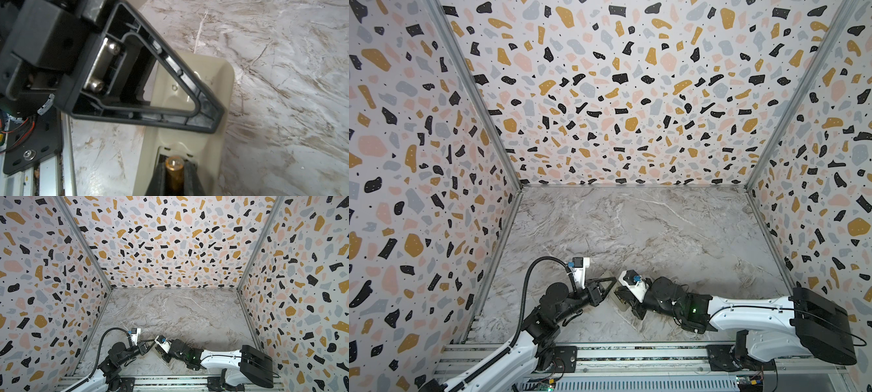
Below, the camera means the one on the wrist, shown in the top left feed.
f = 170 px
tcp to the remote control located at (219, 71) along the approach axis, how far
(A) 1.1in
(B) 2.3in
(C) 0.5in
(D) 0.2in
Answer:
A
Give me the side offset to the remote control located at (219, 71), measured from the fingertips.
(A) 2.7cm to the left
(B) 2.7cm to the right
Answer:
B
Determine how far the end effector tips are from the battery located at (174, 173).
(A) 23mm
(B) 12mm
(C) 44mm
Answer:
B
